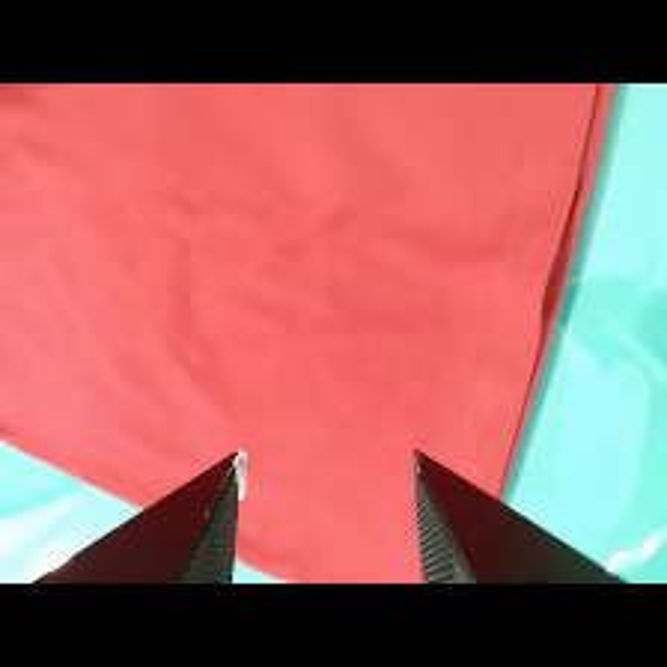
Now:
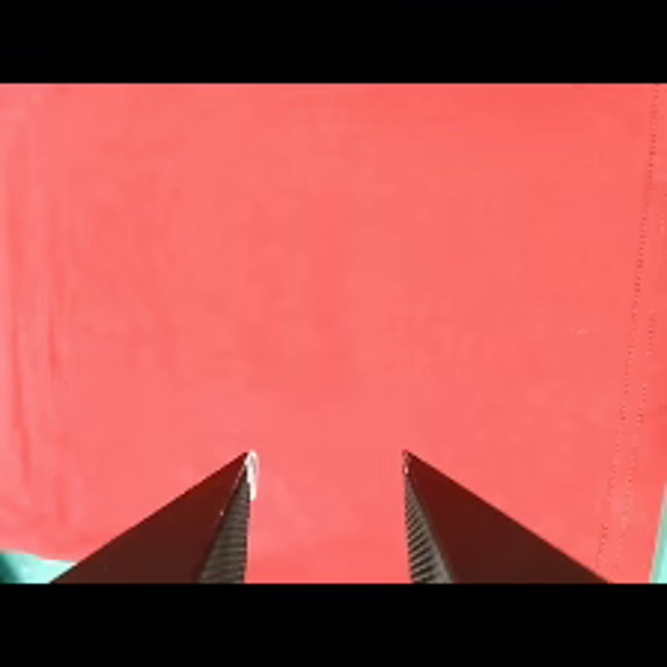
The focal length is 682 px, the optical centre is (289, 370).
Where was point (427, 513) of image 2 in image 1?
on the gripper
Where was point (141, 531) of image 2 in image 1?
on the gripper
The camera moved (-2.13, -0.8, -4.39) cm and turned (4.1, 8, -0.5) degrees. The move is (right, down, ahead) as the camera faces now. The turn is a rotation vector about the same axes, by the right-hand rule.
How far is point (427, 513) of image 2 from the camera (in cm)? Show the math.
In image 1: it moves with the camera, so can't triangulate
Depth ≈ 13.5 cm
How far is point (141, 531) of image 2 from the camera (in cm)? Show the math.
In image 1: it moves with the camera, so can't triangulate
Depth ≈ 12.1 cm
